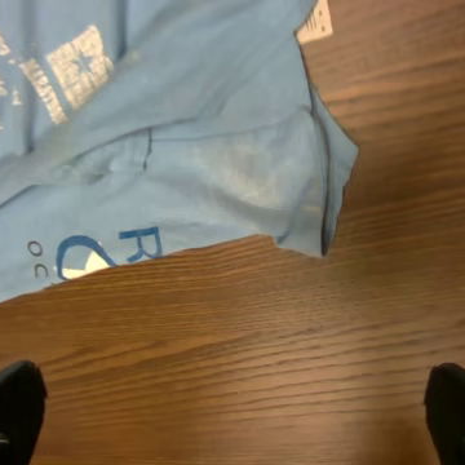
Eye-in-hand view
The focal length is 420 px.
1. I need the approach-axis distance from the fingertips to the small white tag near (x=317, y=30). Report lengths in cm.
20.7
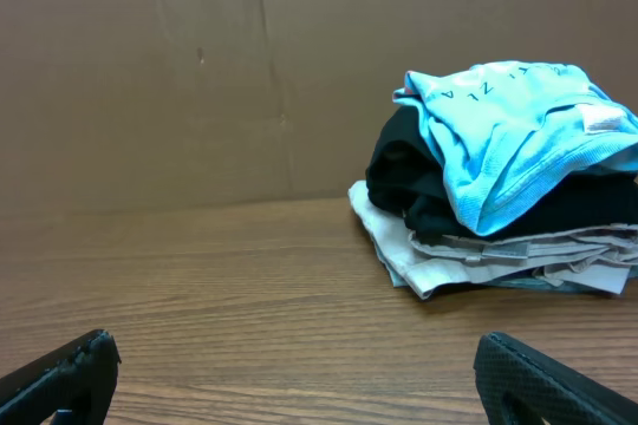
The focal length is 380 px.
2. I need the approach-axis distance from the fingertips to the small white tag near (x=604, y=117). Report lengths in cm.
22.1
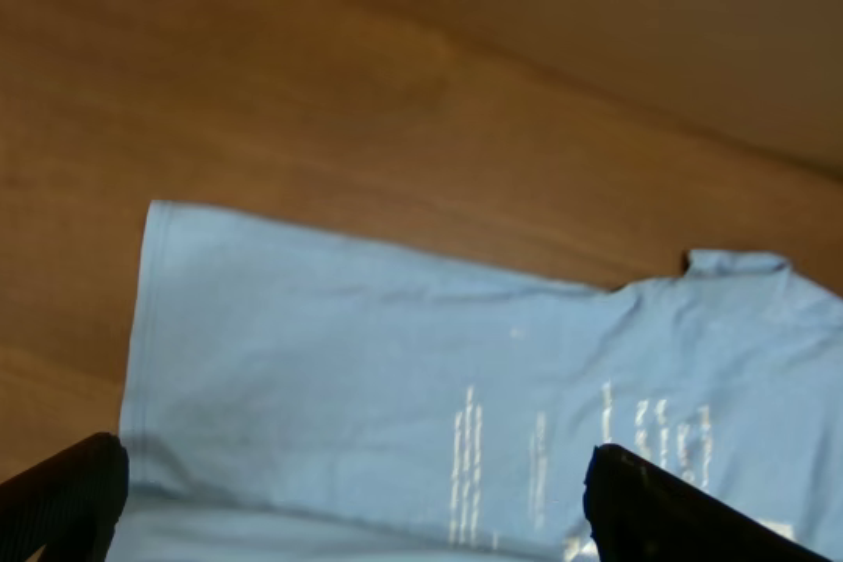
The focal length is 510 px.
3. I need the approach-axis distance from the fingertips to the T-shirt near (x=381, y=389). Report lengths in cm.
24.7
